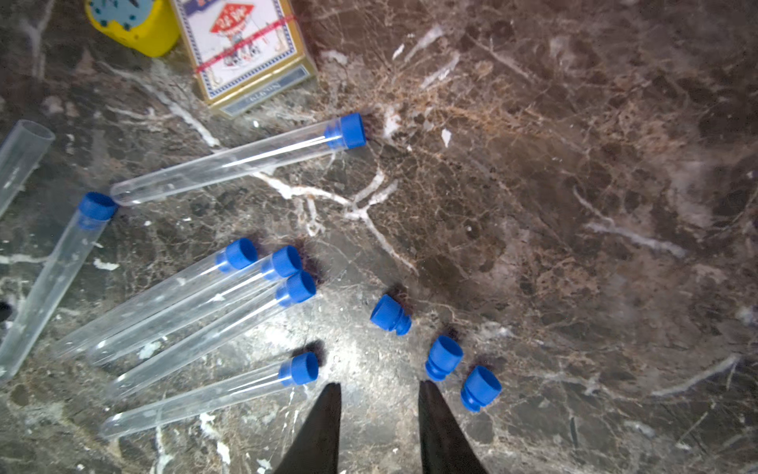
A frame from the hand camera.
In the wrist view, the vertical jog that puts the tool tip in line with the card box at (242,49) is 11.0 centimeters up.
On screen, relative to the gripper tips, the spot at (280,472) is lower.
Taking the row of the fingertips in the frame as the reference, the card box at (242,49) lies above it.
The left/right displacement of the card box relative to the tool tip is 7.0 centimeters left.
